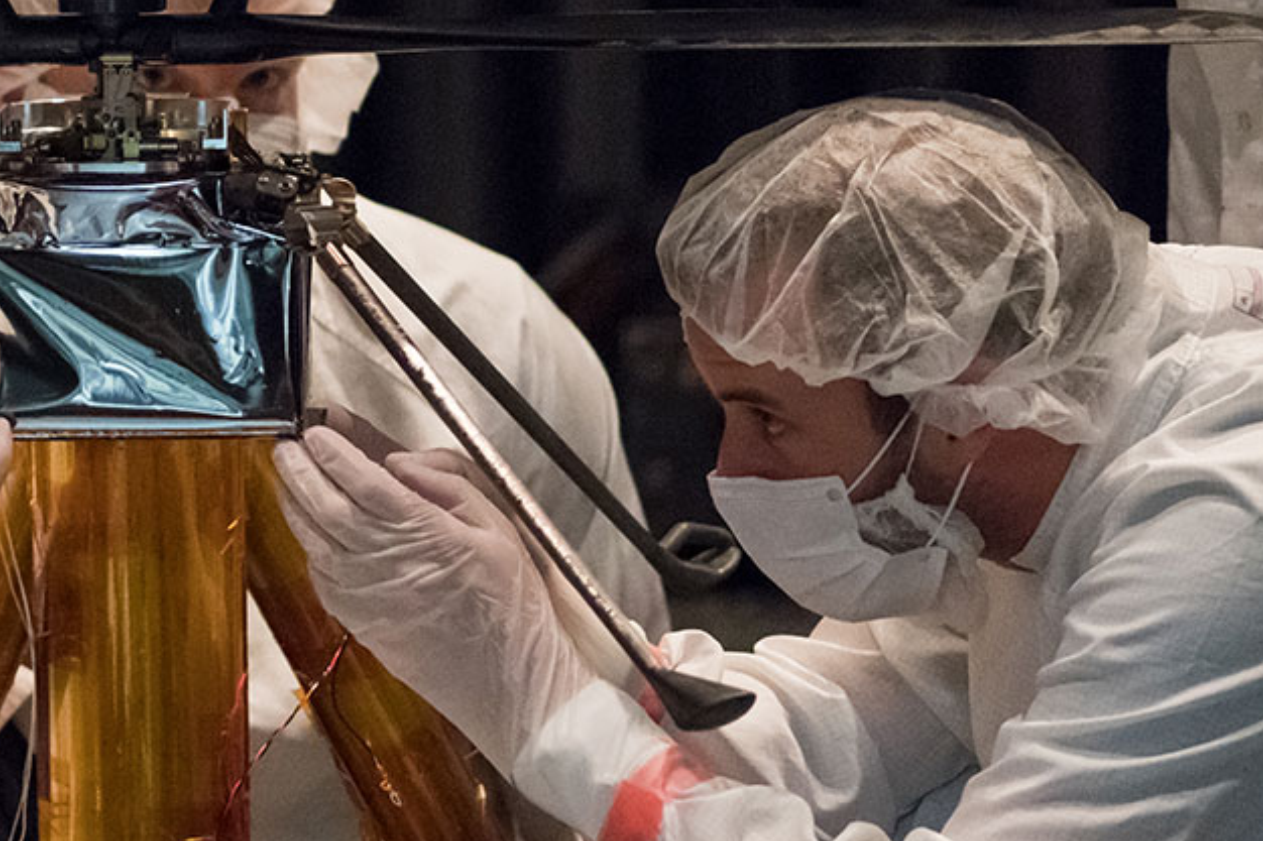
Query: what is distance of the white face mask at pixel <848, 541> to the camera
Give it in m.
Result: Approximately 2.74 meters.
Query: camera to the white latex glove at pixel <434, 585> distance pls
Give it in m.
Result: Approximately 2.70 meters.
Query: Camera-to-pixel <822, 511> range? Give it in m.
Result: Approximately 2.74 meters.
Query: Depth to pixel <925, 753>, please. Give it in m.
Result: Approximately 2.93 meters.
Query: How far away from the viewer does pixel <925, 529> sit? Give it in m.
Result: Approximately 2.75 meters.
